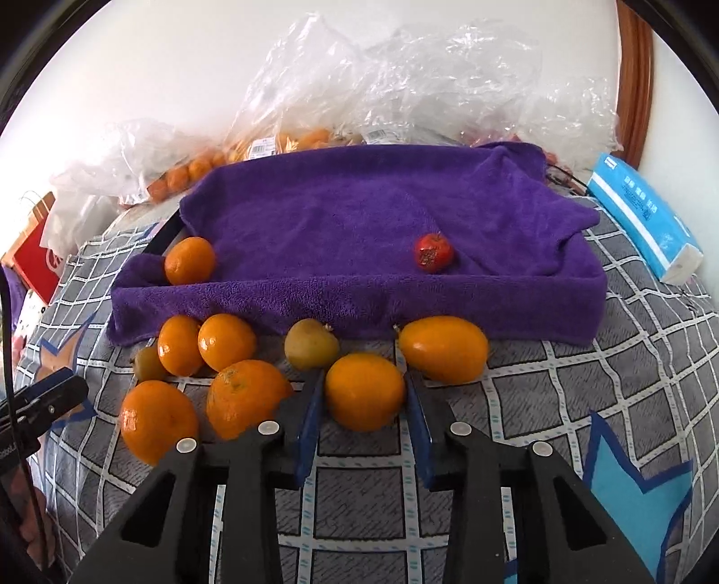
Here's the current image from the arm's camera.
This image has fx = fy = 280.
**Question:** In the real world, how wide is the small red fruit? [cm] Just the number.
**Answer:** 2.4

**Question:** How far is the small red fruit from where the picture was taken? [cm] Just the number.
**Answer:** 16.0

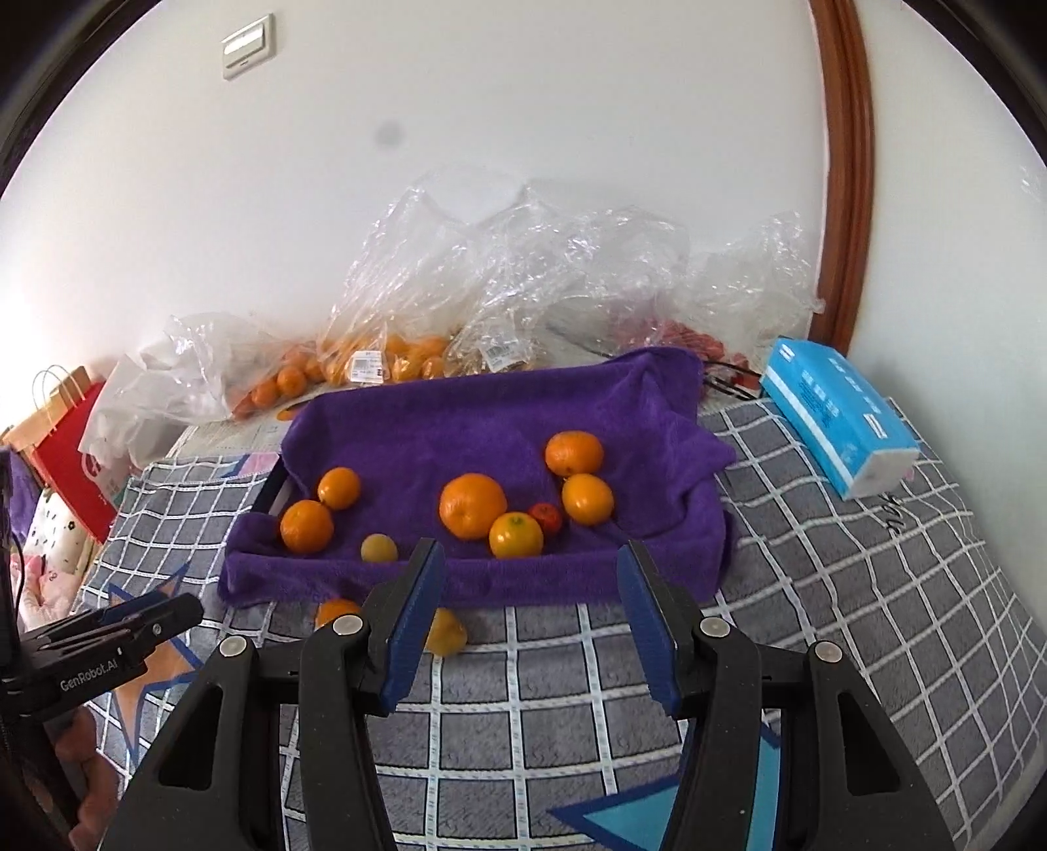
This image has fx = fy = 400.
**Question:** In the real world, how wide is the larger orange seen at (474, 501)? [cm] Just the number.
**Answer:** 3.8

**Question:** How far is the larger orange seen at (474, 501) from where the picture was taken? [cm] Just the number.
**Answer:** 24.2

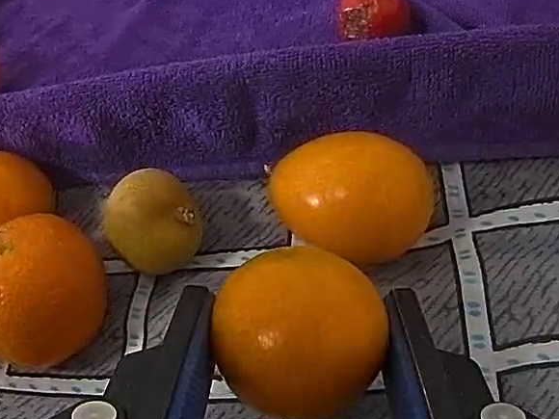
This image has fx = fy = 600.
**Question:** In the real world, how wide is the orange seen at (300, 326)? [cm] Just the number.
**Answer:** 3.1

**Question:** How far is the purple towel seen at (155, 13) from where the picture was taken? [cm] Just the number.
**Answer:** 23.9

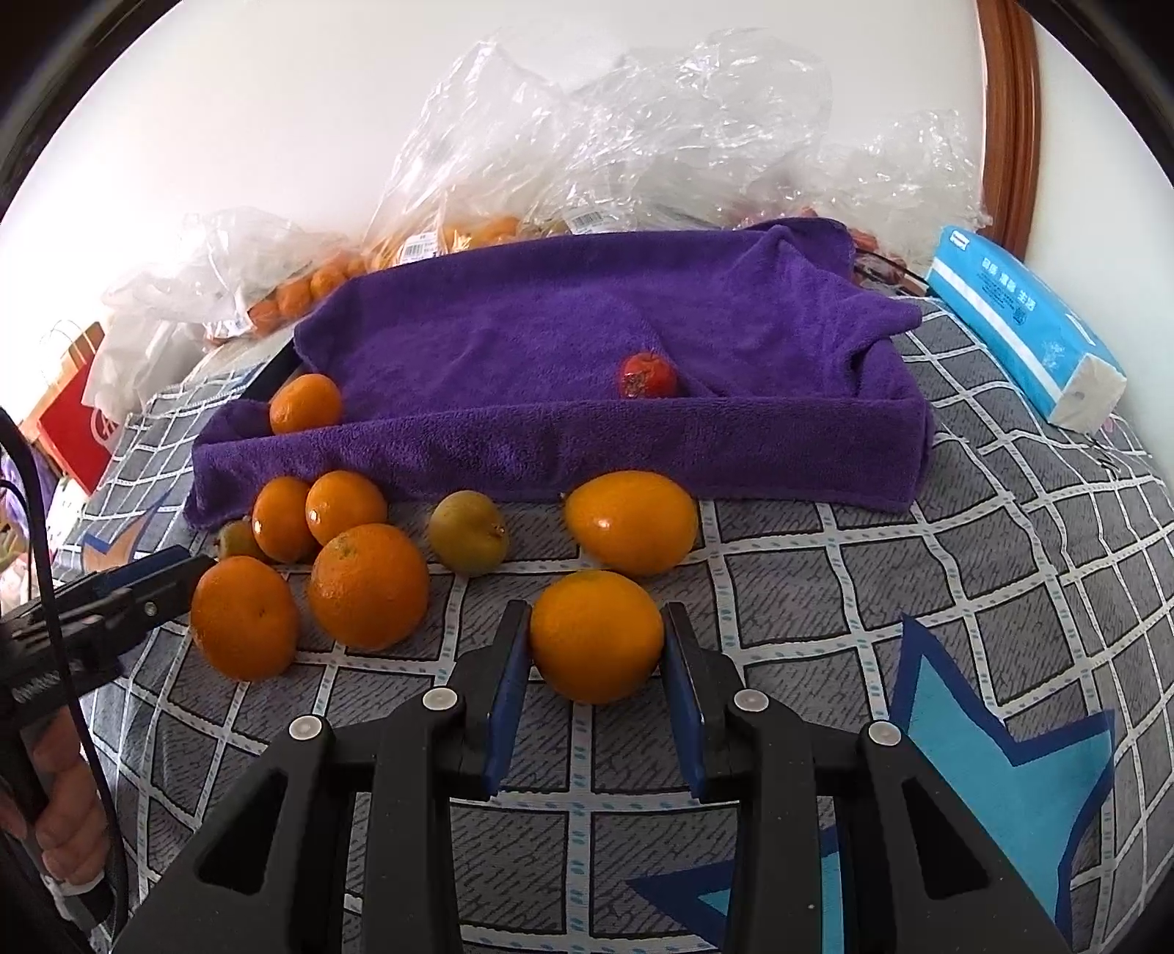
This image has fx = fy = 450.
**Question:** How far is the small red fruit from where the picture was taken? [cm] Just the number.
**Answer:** 17.7

